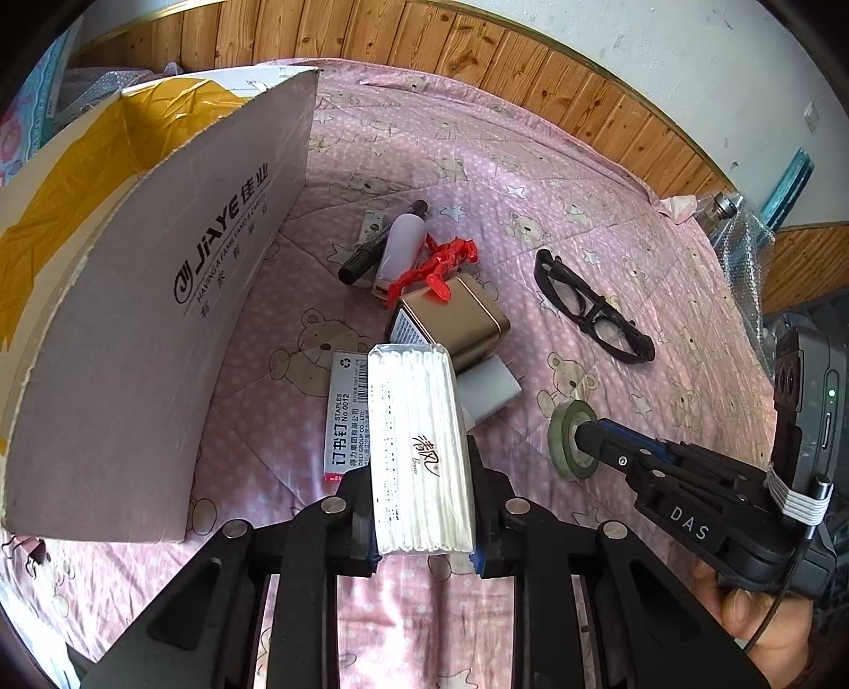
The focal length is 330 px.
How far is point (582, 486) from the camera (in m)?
0.20
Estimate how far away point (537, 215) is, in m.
0.35
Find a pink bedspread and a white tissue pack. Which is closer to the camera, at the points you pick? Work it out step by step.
Pink bedspread: pixel (499, 178), depth ≈ 36.7 cm
White tissue pack: pixel (419, 450), depth ≈ 7.6 cm
Comparison: 7.6 < 36.7
Closer to the camera: white tissue pack
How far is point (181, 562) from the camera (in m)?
0.11
